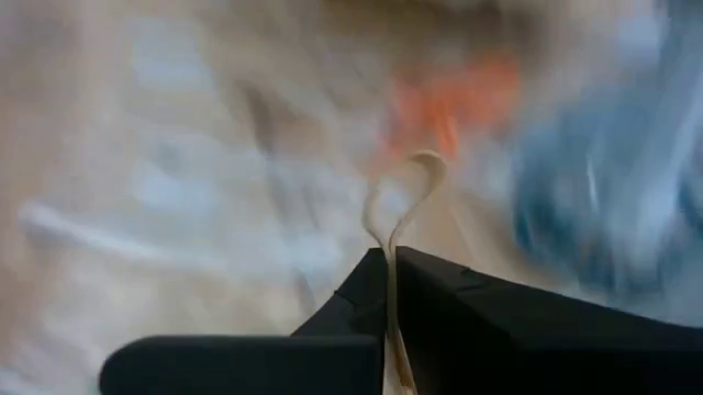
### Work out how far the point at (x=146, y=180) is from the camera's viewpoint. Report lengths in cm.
approx. 18.9 cm

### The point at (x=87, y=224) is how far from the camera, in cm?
approx. 18.0 cm

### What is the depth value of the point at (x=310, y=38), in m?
approx. 0.226 m

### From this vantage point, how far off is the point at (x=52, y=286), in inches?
approx. 6.6 in

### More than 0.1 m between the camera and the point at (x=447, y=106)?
yes

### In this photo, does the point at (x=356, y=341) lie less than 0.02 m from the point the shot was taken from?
no

